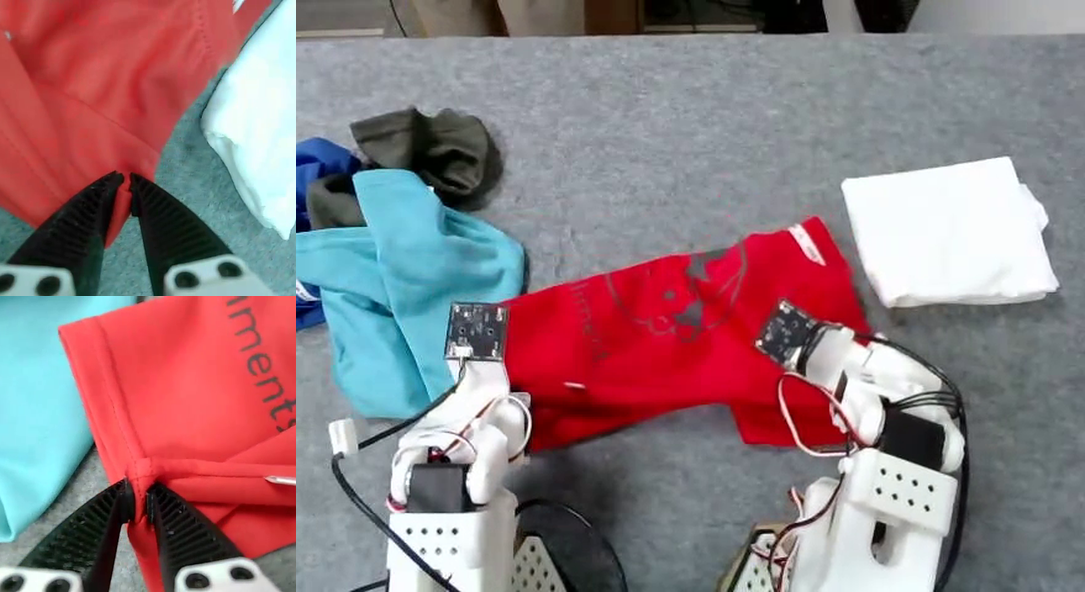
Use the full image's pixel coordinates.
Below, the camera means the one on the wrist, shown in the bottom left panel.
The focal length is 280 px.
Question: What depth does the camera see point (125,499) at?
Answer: Estimated at 12.0cm.

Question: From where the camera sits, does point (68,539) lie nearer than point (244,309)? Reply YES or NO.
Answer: YES

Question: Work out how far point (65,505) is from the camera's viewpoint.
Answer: Looks like 16.0cm.

